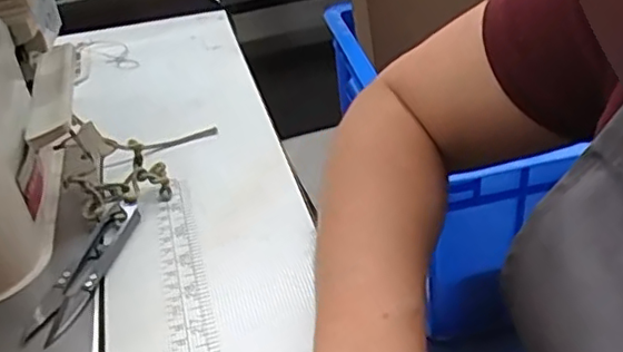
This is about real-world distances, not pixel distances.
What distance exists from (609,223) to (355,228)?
115 millimetres

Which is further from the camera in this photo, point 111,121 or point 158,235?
point 111,121

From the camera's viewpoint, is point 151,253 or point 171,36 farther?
point 171,36

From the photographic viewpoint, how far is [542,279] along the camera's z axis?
251 mm

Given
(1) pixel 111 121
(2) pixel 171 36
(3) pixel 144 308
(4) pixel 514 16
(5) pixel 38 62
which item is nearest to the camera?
(4) pixel 514 16

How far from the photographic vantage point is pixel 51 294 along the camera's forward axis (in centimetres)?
35.4

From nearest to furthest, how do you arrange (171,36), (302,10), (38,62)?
(38,62) < (171,36) < (302,10)

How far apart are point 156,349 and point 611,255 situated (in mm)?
209

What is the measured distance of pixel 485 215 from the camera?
1.793ft

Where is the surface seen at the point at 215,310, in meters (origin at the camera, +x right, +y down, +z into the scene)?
(-0.049, 0.068, 0.342)

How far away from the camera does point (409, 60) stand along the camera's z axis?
0.379 metres

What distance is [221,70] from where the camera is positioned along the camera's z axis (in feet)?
1.849

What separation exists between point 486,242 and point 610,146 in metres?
0.332

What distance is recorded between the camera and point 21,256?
367 mm

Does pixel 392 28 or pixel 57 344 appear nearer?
pixel 57 344

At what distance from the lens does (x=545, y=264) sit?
25.0 centimetres

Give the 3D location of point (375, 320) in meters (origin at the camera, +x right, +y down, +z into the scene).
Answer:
(0.026, 0.059, 0.273)

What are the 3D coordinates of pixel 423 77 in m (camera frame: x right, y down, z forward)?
(0.060, -0.053, 0.362)

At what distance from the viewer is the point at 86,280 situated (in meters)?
0.359

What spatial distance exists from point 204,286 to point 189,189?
9.0cm

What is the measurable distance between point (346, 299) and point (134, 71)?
0.363m

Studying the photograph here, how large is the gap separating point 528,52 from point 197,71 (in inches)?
12.98

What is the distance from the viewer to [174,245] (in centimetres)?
38.5
